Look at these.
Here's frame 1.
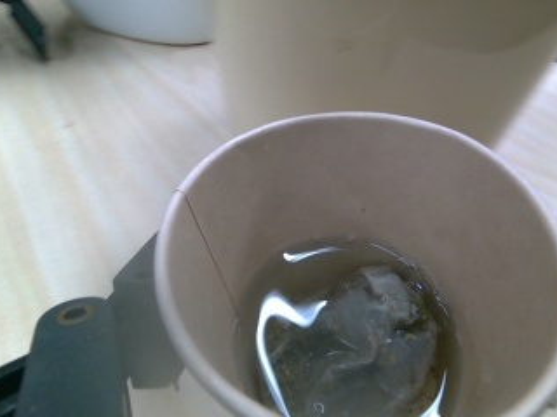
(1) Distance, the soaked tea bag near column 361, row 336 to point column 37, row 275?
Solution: 0.164 meters
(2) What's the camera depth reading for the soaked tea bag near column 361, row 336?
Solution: 0.090 meters
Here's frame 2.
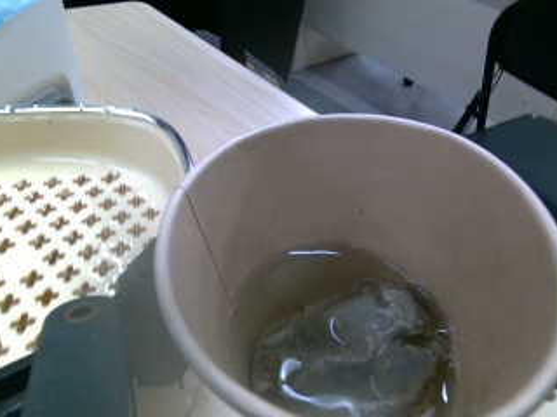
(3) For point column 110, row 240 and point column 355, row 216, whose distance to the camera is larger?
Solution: point column 110, row 240
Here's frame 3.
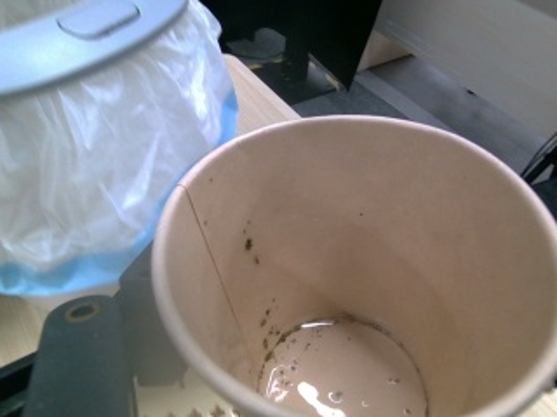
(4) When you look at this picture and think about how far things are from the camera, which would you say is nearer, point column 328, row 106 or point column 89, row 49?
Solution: point column 89, row 49
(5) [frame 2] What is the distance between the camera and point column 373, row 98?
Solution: 1.824 meters
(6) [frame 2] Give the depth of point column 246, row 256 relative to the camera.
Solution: 0.107 meters
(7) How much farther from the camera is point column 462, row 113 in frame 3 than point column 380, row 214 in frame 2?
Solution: 1.602 meters
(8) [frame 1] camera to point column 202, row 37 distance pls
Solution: 0.316 meters
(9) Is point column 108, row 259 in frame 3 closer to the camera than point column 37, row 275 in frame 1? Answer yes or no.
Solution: no
